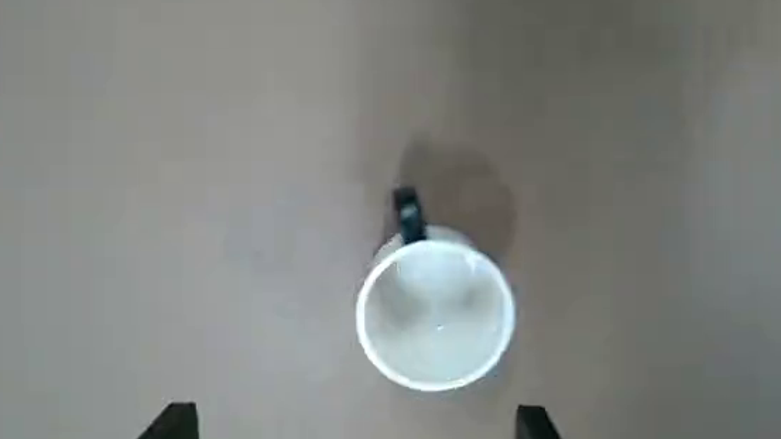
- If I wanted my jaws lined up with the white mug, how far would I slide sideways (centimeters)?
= right: 3.9
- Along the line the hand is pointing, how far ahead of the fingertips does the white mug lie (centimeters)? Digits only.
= 26.0
